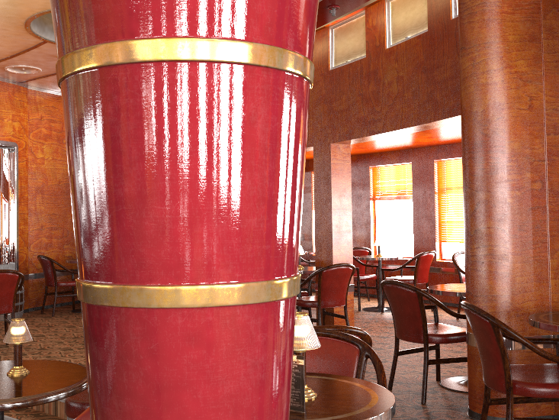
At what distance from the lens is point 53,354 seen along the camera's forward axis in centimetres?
638

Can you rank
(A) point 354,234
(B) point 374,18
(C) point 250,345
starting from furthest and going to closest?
(A) point 354,234, (B) point 374,18, (C) point 250,345

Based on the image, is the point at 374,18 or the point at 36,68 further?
the point at 36,68

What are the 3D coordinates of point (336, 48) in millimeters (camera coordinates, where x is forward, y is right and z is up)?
(7236, 612, 1729)

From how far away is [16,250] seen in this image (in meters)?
9.13

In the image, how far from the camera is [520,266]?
4.14 meters

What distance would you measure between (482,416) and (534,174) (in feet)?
4.87

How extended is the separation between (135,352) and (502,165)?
150 inches

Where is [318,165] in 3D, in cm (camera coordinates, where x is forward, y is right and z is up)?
(748, 43, 49)

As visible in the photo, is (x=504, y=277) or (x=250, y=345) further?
(x=504, y=277)

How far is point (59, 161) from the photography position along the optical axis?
9.99 meters

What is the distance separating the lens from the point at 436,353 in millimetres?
5212

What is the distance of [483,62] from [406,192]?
6114 mm

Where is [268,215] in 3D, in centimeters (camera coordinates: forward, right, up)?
(66, -1, -1)

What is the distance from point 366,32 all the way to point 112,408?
643 centimetres

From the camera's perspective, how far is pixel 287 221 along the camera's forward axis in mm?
688

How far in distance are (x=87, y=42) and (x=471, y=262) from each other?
3899 millimetres

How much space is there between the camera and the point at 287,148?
2.23 feet

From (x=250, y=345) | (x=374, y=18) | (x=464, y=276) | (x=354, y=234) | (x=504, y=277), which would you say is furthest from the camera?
(x=354, y=234)

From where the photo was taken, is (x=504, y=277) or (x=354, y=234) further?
(x=354, y=234)

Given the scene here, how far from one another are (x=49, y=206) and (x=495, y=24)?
7.44 metres

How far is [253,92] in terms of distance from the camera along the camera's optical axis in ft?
2.11

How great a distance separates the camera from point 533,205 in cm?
417
